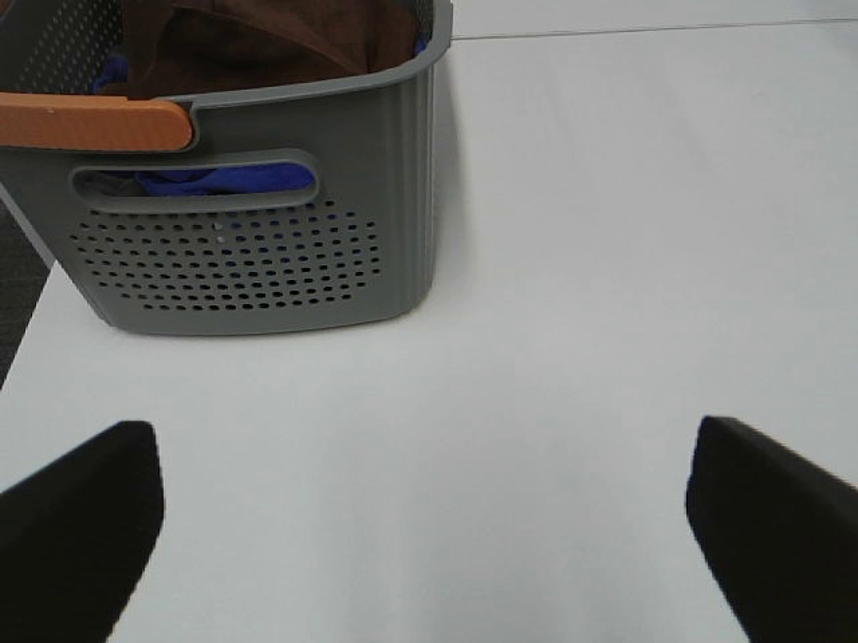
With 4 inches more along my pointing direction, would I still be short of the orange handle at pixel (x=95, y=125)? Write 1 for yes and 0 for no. 1
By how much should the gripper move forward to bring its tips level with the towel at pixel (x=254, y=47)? 15.4 inches.
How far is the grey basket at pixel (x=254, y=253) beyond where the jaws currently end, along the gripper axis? 10.2 inches.
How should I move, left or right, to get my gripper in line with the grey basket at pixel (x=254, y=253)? Left.
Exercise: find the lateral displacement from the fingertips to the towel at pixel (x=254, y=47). 4.5 inches left.
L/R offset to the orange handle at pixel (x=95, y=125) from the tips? 5.6 inches left.
